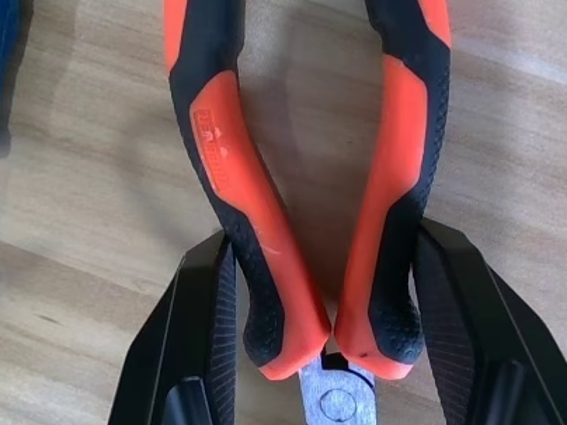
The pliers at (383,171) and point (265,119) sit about 3cm from each other.
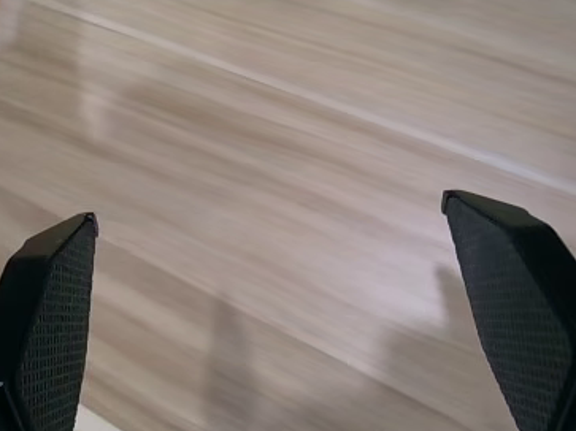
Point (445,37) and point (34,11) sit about 19cm from each other.
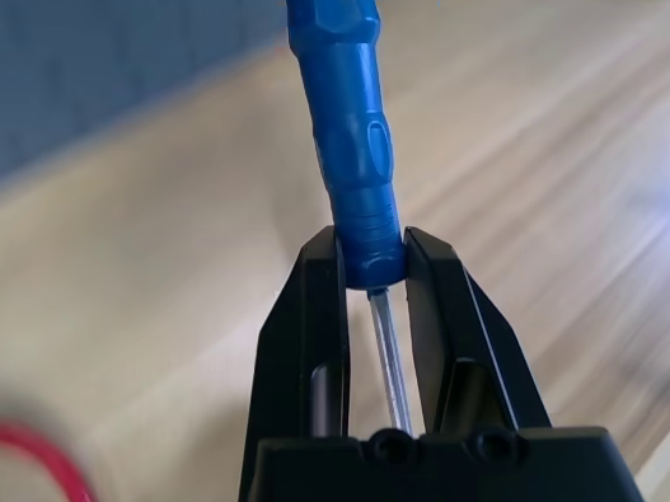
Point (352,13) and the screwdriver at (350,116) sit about 2cm from each other.
